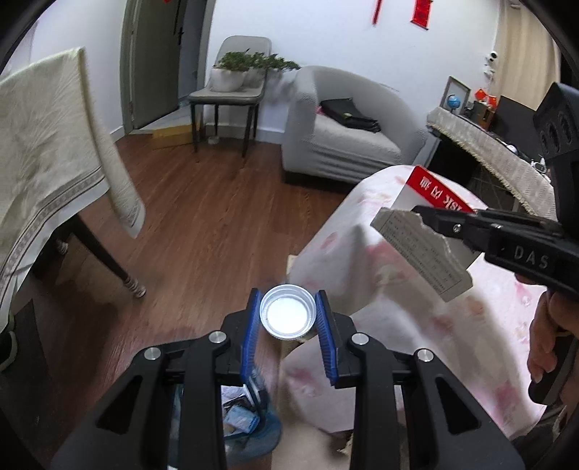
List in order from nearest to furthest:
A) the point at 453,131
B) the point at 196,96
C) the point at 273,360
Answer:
the point at 273,360 < the point at 196,96 < the point at 453,131

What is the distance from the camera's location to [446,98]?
43.64 inches

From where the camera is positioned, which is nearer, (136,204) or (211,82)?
(136,204)

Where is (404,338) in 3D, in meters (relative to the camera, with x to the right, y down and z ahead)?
(0.086, 0.074, 0.137)

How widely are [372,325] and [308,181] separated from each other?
1173mm

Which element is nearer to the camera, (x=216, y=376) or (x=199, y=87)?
(x=216, y=376)

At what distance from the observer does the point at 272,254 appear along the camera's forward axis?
84.3 cm

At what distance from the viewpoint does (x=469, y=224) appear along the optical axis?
0.316 feet

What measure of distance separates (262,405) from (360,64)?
1840 millimetres

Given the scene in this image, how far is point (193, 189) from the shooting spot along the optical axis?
3.420ft

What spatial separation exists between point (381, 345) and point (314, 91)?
3.292ft

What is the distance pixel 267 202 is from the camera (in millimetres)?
1058

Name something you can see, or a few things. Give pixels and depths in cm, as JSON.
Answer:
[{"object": "pink-patterned table", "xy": [362, 231], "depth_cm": 21.0}, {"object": "small white bottle cap", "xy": [288, 313], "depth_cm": 11.9}, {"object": "dark leg", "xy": [109, 260], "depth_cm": 46.3}, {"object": "grey armchair", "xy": [344, 130], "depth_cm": 97.8}, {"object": "chair bearing plants", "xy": [244, 95], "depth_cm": 99.4}, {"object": "blue-lined trash bin", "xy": [246, 423], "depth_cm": 39.4}]

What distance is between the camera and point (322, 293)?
114mm

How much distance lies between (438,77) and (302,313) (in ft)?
6.252

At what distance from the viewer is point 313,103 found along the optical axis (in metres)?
0.823

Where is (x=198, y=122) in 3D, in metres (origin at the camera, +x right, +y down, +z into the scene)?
(-0.678, -0.894, 1.424)

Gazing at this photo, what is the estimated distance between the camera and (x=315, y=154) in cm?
100.4
